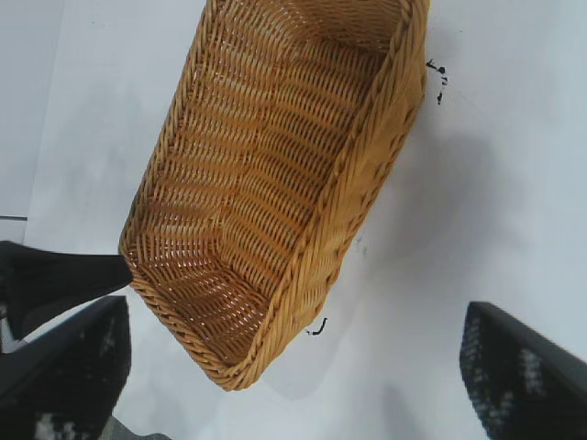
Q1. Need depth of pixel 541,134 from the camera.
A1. 10.8 in

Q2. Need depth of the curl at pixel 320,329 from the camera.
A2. 14.1 in

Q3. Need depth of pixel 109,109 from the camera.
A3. 22.5 in

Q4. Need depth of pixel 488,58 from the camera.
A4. 11.6 in

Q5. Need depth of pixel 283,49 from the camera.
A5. 15.1 in

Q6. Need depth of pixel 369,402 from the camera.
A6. 12.9 in

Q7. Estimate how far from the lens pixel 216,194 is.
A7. 16.2 in

